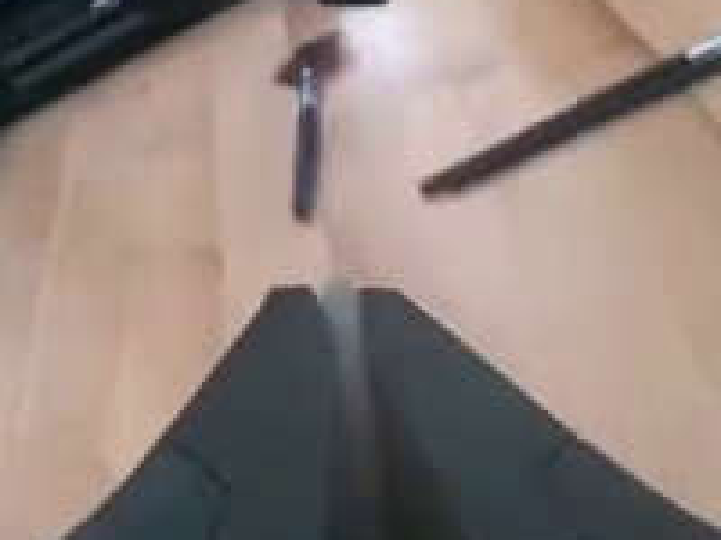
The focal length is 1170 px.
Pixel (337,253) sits 44 cm from the camera.
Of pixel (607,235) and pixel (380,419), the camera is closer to pixel (380,419).
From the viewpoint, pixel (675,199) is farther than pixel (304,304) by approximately 27 cm.
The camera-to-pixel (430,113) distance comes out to 48 cm.
